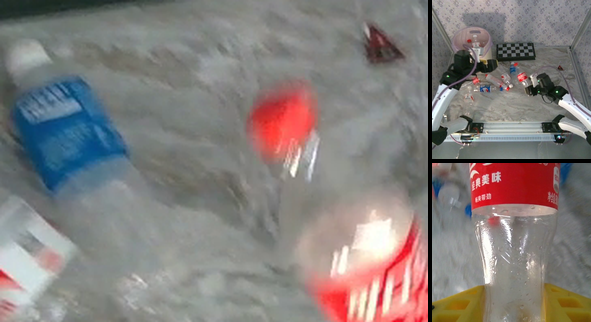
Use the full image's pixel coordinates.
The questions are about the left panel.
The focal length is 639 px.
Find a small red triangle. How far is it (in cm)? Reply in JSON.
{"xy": [381, 44], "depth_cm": 74.3}
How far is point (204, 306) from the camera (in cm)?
47.9
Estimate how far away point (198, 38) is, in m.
0.62
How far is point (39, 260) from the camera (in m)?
0.38
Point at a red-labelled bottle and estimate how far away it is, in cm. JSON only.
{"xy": [373, 283], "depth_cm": 29.5}
